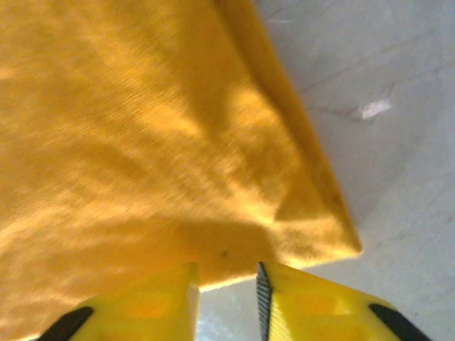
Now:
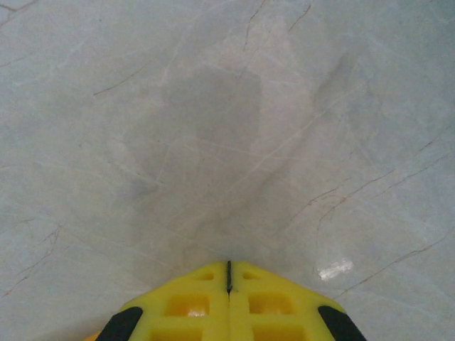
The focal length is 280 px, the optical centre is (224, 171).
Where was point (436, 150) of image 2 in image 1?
out of view
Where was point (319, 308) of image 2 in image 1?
on the gripper
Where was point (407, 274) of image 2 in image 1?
out of view
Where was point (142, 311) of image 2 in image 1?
on the gripper
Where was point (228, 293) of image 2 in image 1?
on the gripper
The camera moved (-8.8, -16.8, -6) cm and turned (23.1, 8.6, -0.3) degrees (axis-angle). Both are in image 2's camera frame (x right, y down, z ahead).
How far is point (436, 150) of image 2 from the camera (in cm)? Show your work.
Same point in image 1: out of view, so can't triangulate
Depth by eye: about 8.9 cm
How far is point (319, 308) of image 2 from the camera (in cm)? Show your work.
Same point in image 1: it moves with the camera, so can't triangulate
Depth by eye: about 6.1 cm
